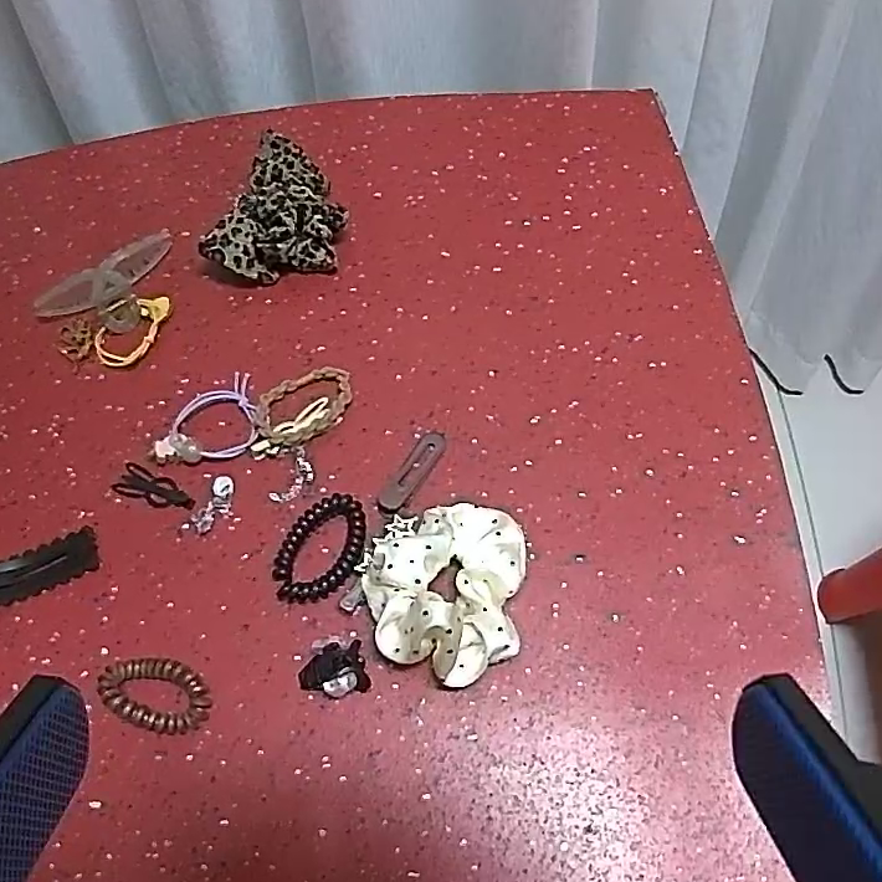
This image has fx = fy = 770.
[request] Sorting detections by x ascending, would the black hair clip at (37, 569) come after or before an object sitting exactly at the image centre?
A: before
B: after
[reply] A
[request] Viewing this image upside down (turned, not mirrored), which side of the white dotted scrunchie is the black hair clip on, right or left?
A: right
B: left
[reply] A
